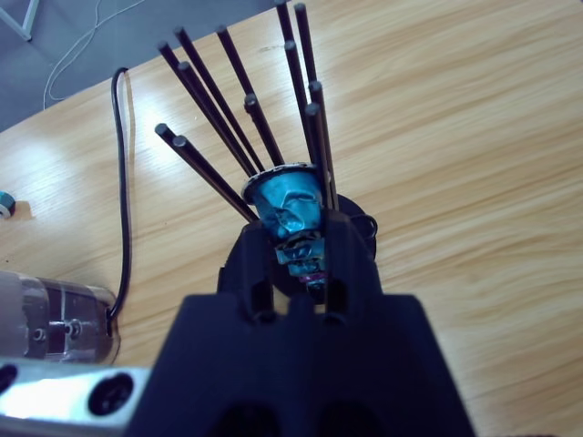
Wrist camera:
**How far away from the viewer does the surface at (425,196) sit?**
approximately 260 millimetres

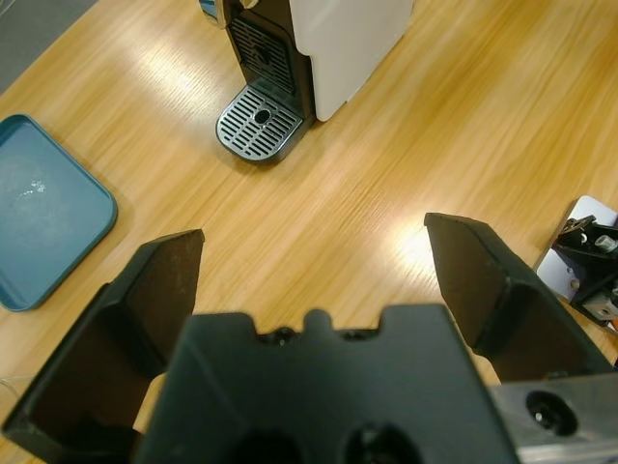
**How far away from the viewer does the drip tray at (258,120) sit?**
approximately 321 millimetres

